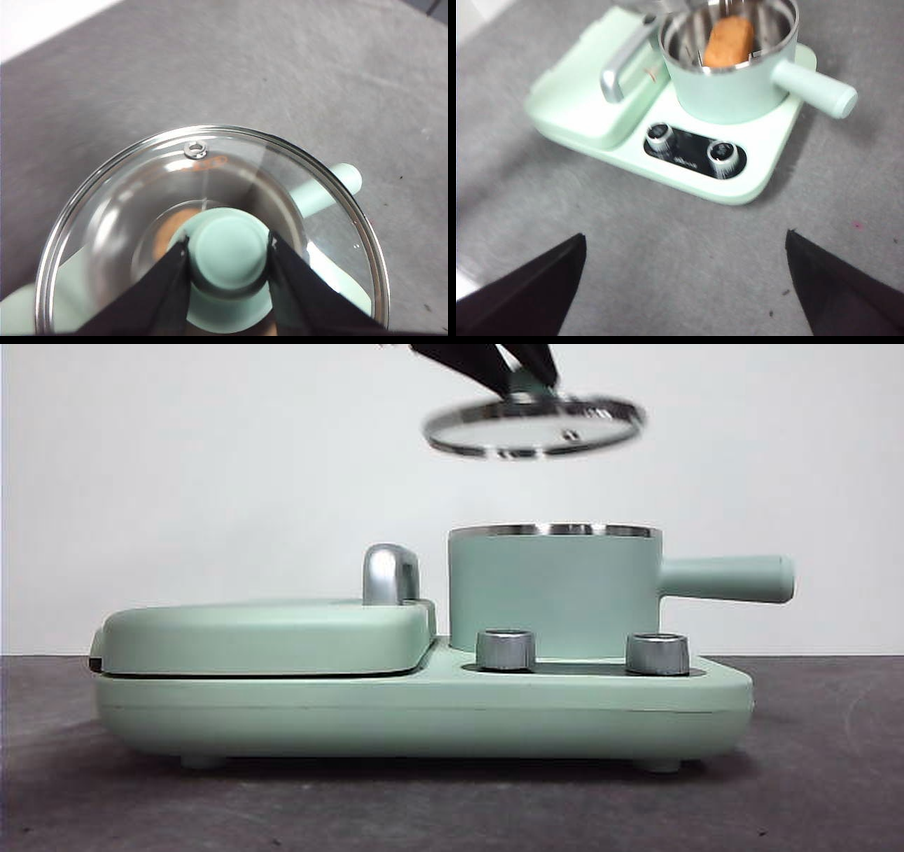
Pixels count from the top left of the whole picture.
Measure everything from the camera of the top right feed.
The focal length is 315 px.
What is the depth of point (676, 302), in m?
0.339
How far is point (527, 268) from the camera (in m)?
0.093
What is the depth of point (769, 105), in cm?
37.1
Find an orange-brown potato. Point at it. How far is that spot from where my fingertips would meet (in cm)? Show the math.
Where the fingertips would meet: at (688, 242), depth ~ 12.3 cm
Orange-brown potato: at (728, 42), depth ~ 35.0 cm
Ahead = object depth - fingertip depth = 35.0 - 12.3 = 22.7 cm
Right of the fingertips ~ 4.7 cm
Down from the fingertips ~ -16.8 cm
Total distance = sqrt(ahead**2 + right**2 + down**2) = sqrt(22.7**2 + 4.7**2 + (-16.8)**2) = 28.6 cm
